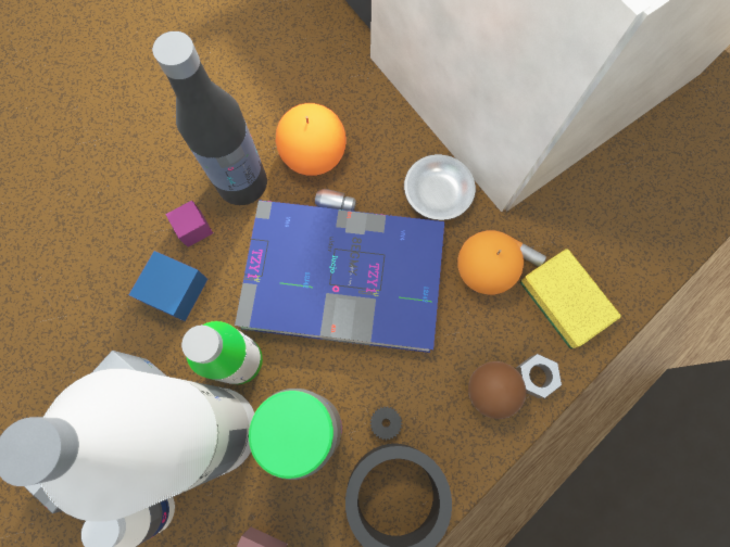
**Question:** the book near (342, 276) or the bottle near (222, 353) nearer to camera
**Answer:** The bottle is closest.

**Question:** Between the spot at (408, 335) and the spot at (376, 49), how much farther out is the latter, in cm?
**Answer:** 9.3 centimetres, approximately.

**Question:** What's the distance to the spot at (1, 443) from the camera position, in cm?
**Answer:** That's 23.7 centimetres.

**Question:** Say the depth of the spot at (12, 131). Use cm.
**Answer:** It's roughly 62.6 centimetres from the lens.

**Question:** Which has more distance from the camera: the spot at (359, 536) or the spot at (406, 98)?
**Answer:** My answer is the spot at (406, 98).

